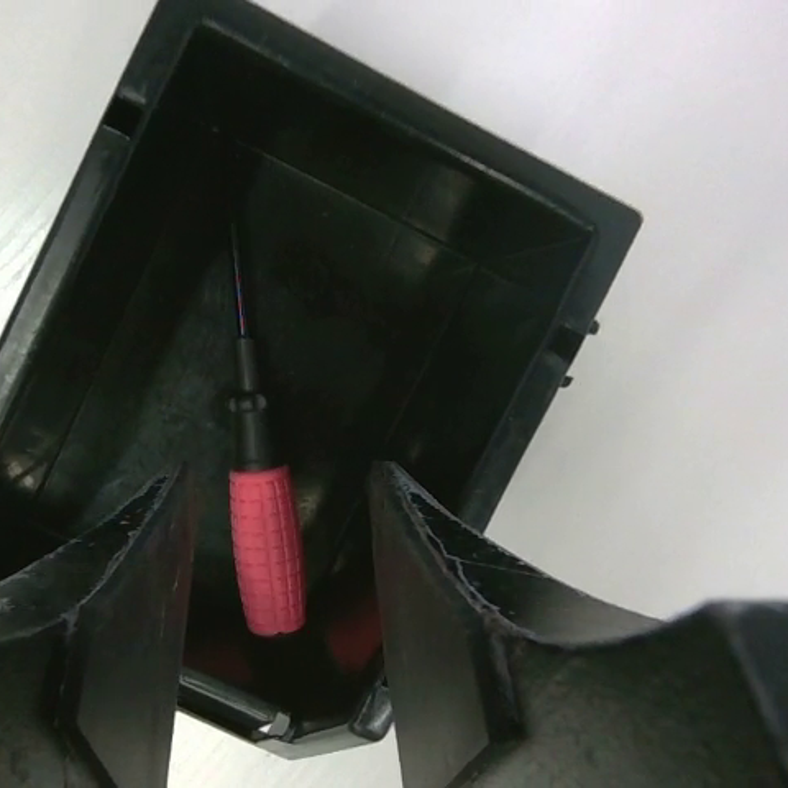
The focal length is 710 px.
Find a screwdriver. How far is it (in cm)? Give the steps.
Position in the image: (266, 540)
Edges: (239, 231), (275, 633)
Size in pixels = sqrt((275 - 239)^2 + (633 - 231)^2) = 404 px
Real size: about 12.9 cm
Depth = focal length * real size / size in pixels = 710 * 12.9 / 404 = 22.7 cm
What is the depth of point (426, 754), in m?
0.081
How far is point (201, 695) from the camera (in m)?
0.212
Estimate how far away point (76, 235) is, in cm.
15.4
